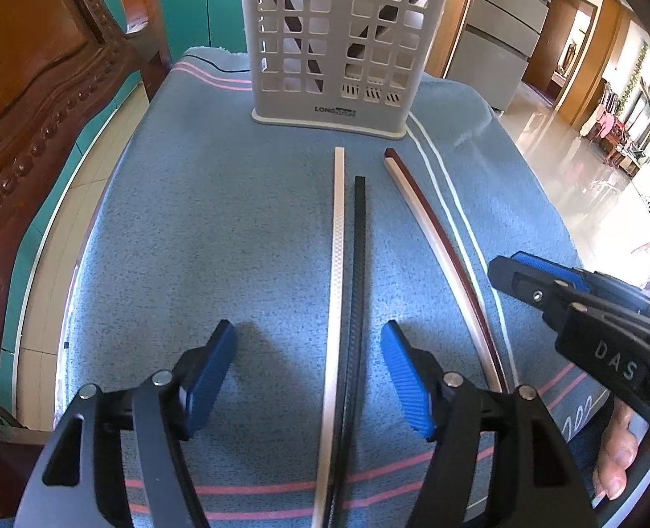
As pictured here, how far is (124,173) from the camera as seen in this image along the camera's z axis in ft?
0.442

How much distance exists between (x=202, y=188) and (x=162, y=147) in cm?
5.0

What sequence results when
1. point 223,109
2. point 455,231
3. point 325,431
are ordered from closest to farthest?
1. point 325,431
2. point 455,231
3. point 223,109

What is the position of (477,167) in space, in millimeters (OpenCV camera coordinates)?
(136, -84, 204)

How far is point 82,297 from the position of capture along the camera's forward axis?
99 mm

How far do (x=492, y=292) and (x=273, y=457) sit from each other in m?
0.151

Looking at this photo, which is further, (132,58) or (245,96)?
(245,96)

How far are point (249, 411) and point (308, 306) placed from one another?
0.058 metres

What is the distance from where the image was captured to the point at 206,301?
12.6cm

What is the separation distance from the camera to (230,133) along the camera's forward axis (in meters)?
0.195

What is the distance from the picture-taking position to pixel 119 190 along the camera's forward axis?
129 mm

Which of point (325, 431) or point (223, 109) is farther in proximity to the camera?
point (223, 109)

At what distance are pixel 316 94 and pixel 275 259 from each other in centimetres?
13.9

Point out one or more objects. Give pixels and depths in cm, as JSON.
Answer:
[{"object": "white slotted utensil holder", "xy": [332, 46], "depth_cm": 14.7}, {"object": "blue cloth", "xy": [212, 219], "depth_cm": 15.0}]

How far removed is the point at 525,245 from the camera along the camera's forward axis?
0.554 feet

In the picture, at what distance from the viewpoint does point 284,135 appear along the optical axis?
0.200 metres

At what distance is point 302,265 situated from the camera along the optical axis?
143 mm

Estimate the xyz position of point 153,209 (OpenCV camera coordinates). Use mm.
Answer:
(-104, -33, 140)
